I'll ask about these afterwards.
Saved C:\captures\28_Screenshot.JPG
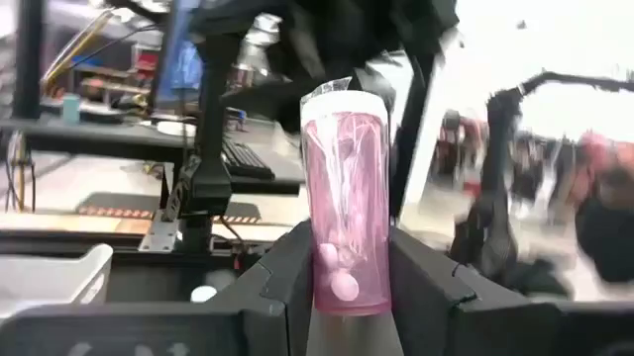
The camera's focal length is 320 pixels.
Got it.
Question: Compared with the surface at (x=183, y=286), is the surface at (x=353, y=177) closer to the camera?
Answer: Yes.

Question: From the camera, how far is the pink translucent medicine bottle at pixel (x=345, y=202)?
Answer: Along the camera's viewing axis, the pink translucent medicine bottle at pixel (x=345, y=202) is 9.2 centimeters out.

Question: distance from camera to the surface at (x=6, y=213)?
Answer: The surface at (x=6, y=213) has a depth from the camera of 56.0 centimeters.

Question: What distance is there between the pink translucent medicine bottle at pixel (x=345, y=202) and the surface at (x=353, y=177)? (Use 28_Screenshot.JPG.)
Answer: As the crow flies, the pink translucent medicine bottle at pixel (x=345, y=202) to the surface at (x=353, y=177) is 0.8 centimeters.

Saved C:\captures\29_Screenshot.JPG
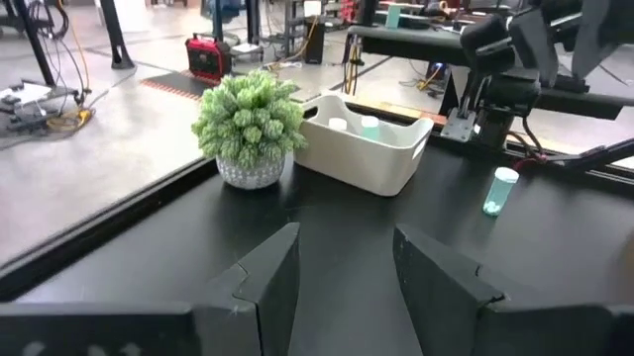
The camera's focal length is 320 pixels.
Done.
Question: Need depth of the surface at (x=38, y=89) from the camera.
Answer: The distance between the lens and the surface at (x=38, y=89) is 245.7 centimeters.

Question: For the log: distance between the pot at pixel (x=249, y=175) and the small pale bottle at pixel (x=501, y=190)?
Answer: The real-world distance between the pot at pixel (x=249, y=175) and the small pale bottle at pixel (x=501, y=190) is approximately 32.2 centimeters.

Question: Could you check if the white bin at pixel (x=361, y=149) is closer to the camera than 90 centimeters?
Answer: Yes.

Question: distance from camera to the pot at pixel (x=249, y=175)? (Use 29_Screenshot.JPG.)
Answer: The camera sees the pot at pixel (x=249, y=175) at a depth of 40.9 centimeters.

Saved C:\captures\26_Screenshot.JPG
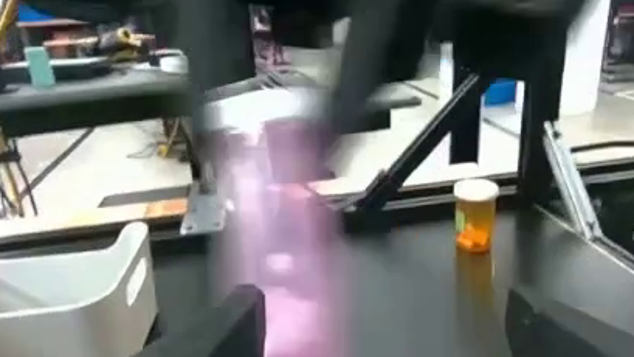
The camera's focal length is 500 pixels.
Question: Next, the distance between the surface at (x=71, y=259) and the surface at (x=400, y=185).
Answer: The distance from the surface at (x=71, y=259) to the surface at (x=400, y=185) is 35.5 centimeters.

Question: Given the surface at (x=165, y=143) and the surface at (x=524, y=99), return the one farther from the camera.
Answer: Between the surface at (x=524, y=99) and the surface at (x=165, y=143), the one that lies farther from the camera is the surface at (x=165, y=143).

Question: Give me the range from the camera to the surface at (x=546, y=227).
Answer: From the look of it, the surface at (x=546, y=227) is 55.5 centimeters from the camera.

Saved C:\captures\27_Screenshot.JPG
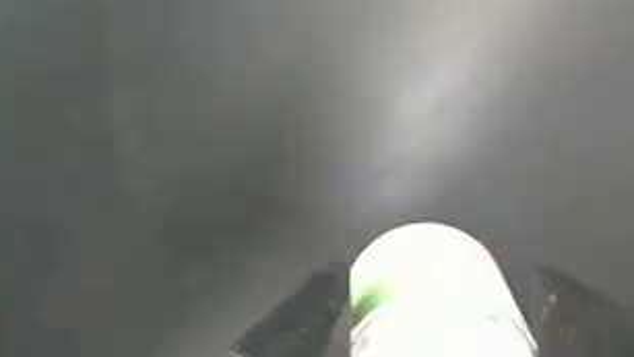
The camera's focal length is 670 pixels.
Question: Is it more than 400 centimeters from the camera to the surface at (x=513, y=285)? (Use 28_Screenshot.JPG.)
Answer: No.

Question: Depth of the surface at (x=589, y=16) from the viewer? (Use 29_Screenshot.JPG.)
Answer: The depth of the surface at (x=589, y=16) is 25.9 centimeters.

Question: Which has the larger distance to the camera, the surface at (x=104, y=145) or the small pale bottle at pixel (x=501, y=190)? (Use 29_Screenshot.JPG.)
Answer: Comparing the small pale bottle at pixel (x=501, y=190) and the surface at (x=104, y=145), the more distant object is the surface at (x=104, y=145).

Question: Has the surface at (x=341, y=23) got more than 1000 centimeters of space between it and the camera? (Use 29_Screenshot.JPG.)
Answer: No.

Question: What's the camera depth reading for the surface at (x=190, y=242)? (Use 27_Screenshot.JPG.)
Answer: Along the camera's viewing axis, the surface at (x=190, y=242) is 25.0 centimeters out.

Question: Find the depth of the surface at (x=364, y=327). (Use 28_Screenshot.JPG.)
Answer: The scene depth at the surface at (x=364, y=327) is 46.1 centimeters.

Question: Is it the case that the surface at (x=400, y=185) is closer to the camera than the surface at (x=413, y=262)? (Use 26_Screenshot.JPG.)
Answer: No.

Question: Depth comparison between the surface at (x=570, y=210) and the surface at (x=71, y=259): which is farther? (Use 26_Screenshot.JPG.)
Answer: From the camera's viewpoint, the farther of the surface at (x=570, y=210) and the surface at (x=71, y=259) is the surface at (x=570, y=210).

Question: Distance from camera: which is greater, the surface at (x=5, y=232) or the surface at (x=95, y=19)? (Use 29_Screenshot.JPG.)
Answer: Comparing the surface at (x=5, y=232) with the surface at (x=95, y=19), the object at greater depth is the surface at (x=95, y=19).

